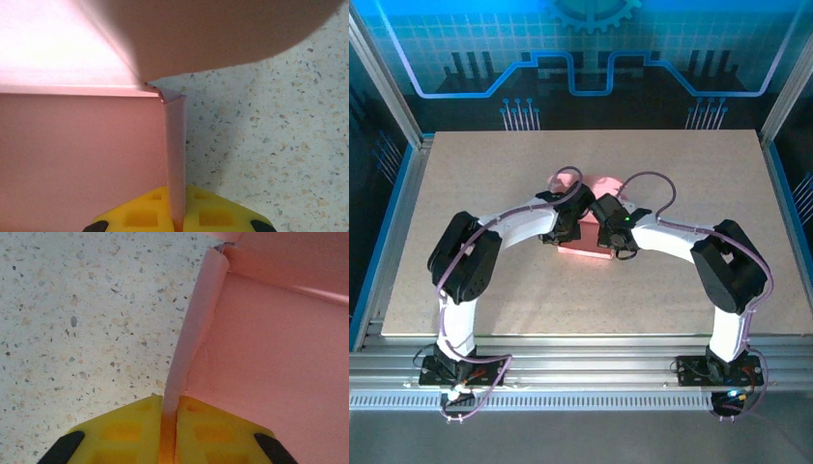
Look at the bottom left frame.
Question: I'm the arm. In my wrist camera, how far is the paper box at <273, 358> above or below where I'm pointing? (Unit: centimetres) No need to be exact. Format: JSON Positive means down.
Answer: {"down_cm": -1}

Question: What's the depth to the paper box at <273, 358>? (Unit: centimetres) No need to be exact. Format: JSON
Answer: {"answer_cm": 11}

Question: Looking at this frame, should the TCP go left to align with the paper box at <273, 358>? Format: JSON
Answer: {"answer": false}

